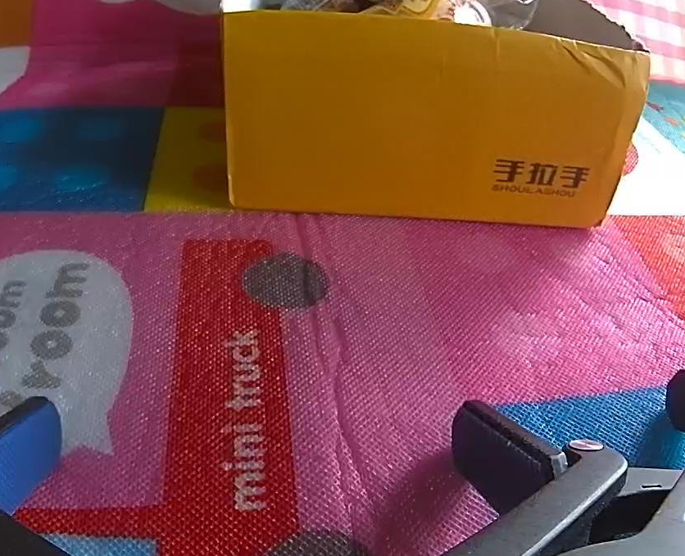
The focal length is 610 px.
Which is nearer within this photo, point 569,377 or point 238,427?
point 238,427

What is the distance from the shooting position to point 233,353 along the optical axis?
0.175 m

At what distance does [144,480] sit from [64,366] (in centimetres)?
4.7

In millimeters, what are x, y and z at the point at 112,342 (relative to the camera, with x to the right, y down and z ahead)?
(-68, 20, 173)

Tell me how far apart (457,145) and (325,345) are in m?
0.089

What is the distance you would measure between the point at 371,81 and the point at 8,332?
0.469ft

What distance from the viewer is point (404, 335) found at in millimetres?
189

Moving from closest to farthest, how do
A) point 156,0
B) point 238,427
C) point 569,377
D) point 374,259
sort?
point 238,427, point 569,377, point 374,259, point 156,0

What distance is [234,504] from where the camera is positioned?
0.137 meters

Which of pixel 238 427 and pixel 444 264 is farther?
pixel 444 264

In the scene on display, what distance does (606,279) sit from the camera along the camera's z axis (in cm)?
22.1

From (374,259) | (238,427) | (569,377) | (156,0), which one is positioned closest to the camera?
(238,427)

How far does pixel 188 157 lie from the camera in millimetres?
258

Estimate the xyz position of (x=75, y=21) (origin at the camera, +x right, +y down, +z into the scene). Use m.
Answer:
(-0.168, -0.167, 0.345)

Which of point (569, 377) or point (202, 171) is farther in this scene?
point (202, 171)

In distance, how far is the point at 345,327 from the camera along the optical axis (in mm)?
189

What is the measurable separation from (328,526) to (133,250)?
0.121 m

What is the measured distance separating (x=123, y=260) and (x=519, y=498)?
0.150 meters

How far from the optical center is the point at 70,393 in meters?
0.155

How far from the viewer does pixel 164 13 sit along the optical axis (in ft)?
1.171

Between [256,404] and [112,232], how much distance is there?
0.310 feet

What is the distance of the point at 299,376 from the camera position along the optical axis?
6.73 inches

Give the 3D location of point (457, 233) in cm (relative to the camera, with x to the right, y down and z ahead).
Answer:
(4.4, -1.7, 23.3)
